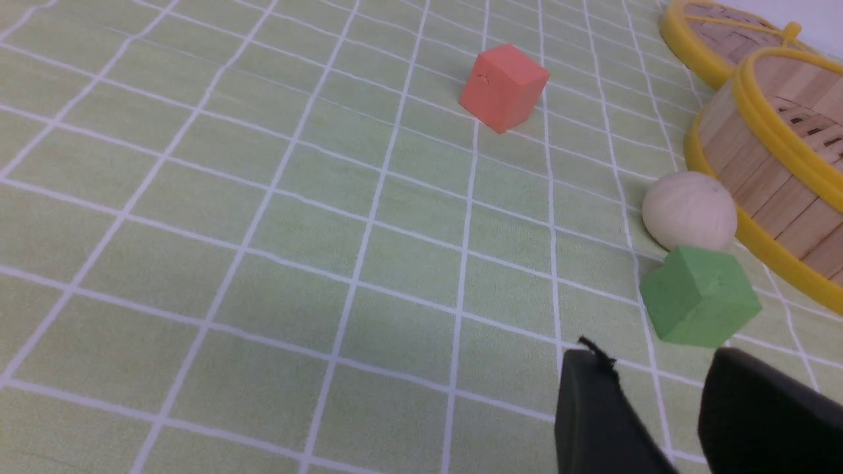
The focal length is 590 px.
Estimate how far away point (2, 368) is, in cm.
18.8
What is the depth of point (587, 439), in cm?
8.1
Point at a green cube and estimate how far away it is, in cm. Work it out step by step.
Pixel: (698, 304)
Edges: (653, 326), (742, 267)
Size in pixels = sqrt((742 - 653)^2 + (326 - 267)^2) = 107 px
True size ≈ 5.1 cm
Distance = focal length * true size / size in pixels = 590 * 5.1 / 107 = 28.1 cm
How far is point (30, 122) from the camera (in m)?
0.257
